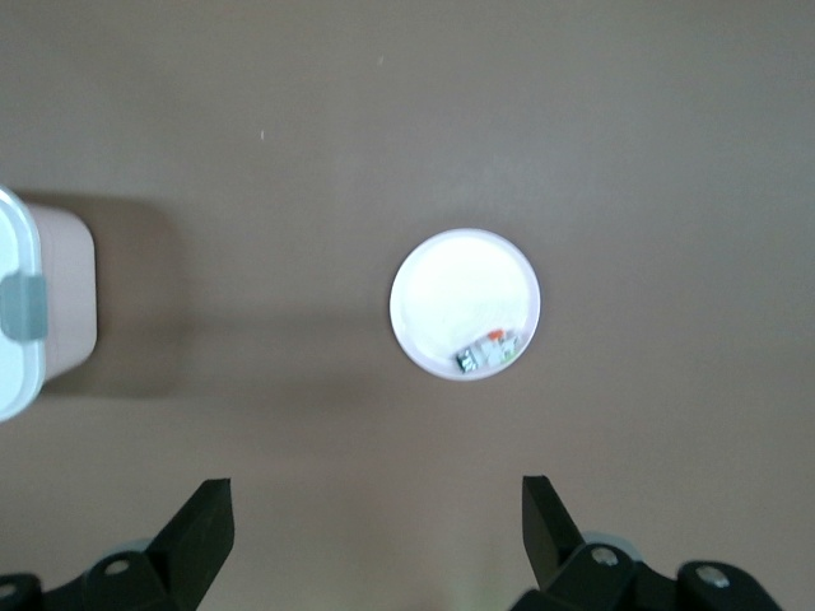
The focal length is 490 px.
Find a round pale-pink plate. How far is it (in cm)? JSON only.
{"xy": [459, 285], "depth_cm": 62.0}
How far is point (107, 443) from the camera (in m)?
0.650
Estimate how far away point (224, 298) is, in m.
0.626
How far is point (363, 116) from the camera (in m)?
0.597
